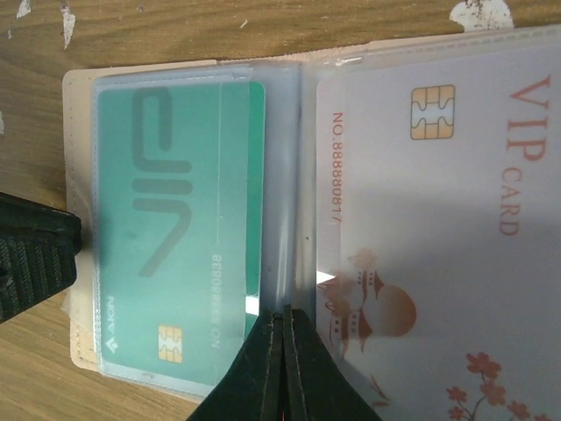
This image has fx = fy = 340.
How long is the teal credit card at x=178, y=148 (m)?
Roughly 0.090 m.
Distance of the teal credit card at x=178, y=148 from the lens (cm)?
Its depth is about 9.5 cm.
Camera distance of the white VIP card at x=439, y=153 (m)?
It's roughly 0.073 m from the lens.
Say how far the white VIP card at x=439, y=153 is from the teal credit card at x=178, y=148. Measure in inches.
I get 2.6 in.
